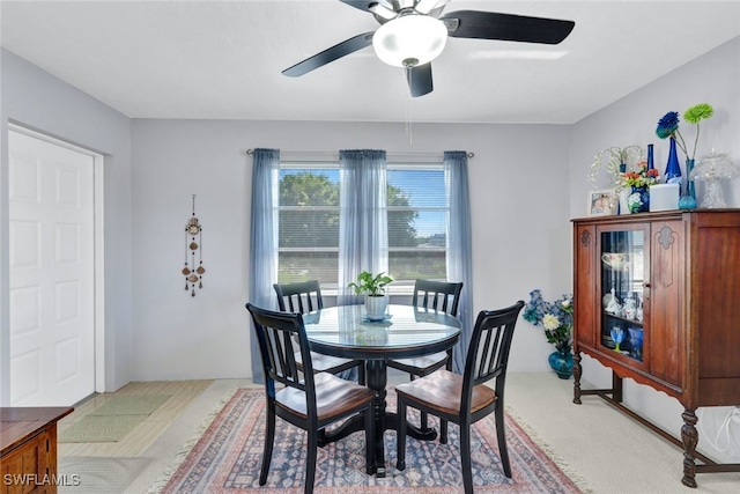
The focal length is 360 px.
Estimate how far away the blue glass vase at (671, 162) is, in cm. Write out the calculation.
Endpoints: (672, 137), (672, 182)
True size ~ 29.6 cm
Size in pixels = 182 - 137 = 45 px
Distance = focal length * true size / size in pixels = 360 * 29.6 / 45 = 236.8 cm
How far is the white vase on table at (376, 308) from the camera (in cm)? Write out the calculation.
Endpoints: (376, 295), (376, 320)
True size ~ 17.3 cm
Size in pixels = 320 - 295 = 25 px
Distance = focal length * true size / size in pixels = 360 * 17.3 / 25 = 249.1 cm
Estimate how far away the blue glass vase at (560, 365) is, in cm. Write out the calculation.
Endpoints: (560, 352), (560, 378)
True size ~ 25.7 cm
Size in pixels = 378 - 352 = 26 px
Distance = focal length * true size / size in pixels = 360 * 25.7 / 26 = 355.8 cm
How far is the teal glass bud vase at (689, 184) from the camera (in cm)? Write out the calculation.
Endpoints: (687, 158), (687, 209)
True size ~ 31.1 cm
Size in pixels = 209 - 158 = 51 px
Distance = focal length * true size / size in pixels = 360 * 31.1 / 51 = 219.5 cm
